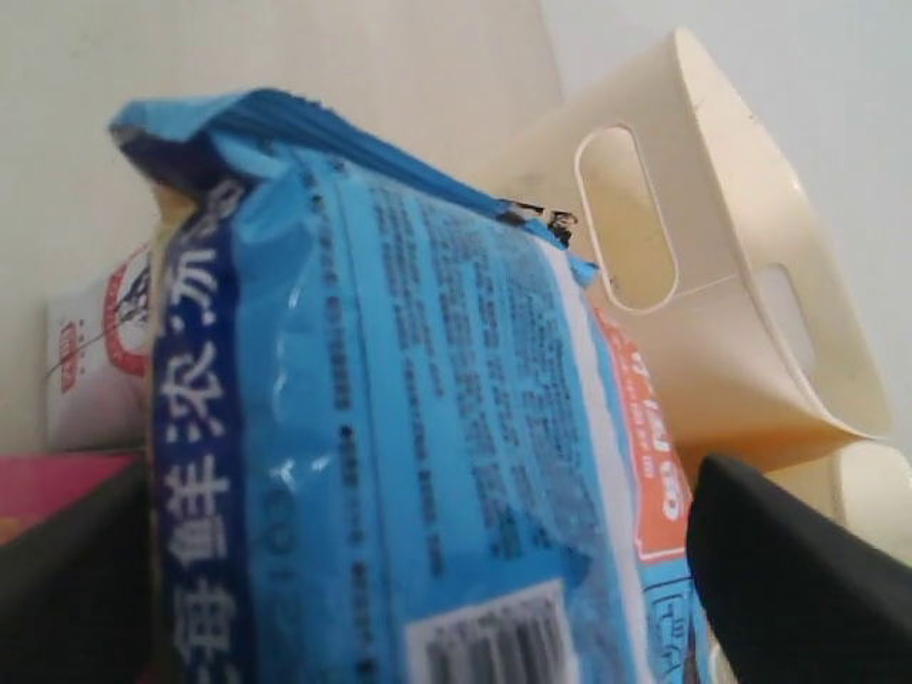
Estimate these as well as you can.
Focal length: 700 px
If you stood in front of the camera looking at it, would the white carton at 96,321 be on your left?
no

For a narrow frame that holds only half the photo, right or left, which half should go in so the part of the white carton at 96,321 is excluded?
right

If the photo were rotated 360 degrees, which side would the circle bin at 698,227 end up on, right or left?
right

